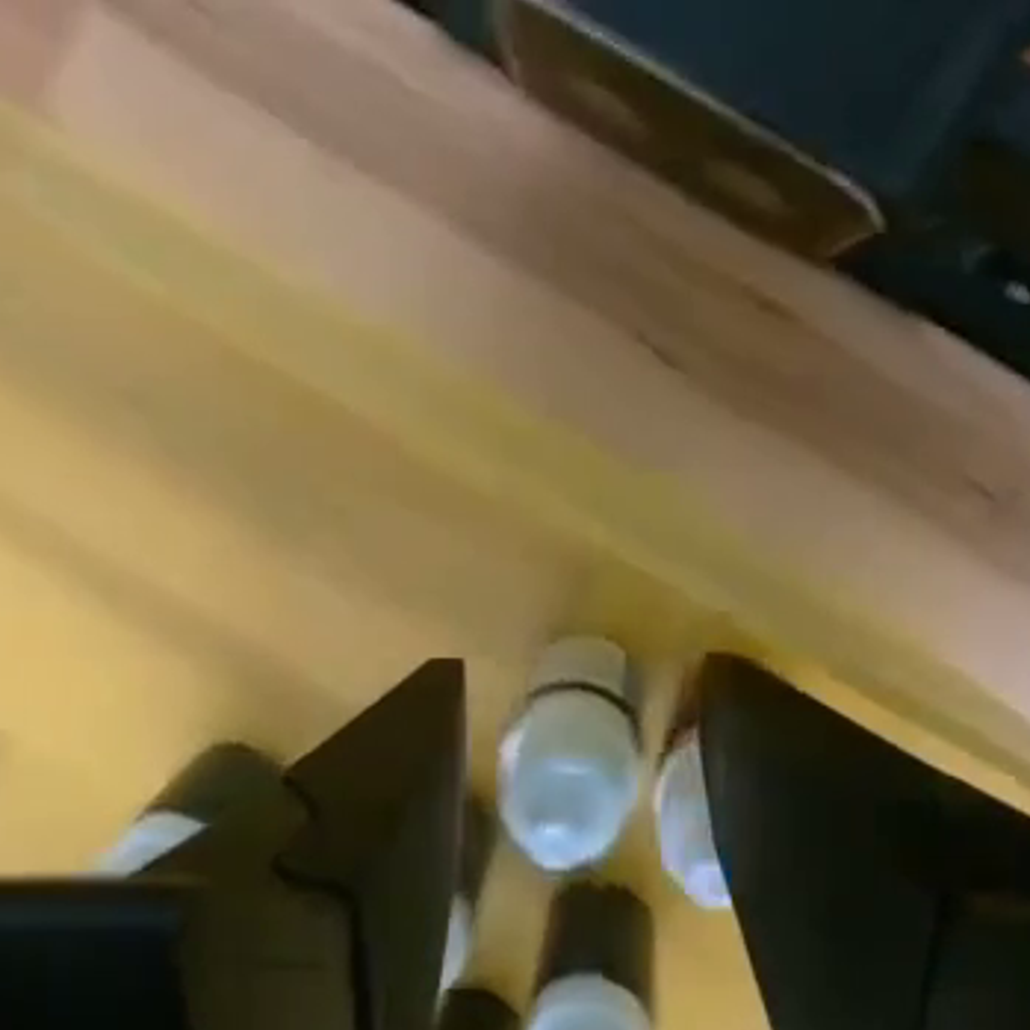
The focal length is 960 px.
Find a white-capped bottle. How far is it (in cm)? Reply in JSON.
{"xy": [568, 768], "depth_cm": 11.5}
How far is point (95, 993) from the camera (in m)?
0.036
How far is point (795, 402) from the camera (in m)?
0.136
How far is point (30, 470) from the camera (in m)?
0.159
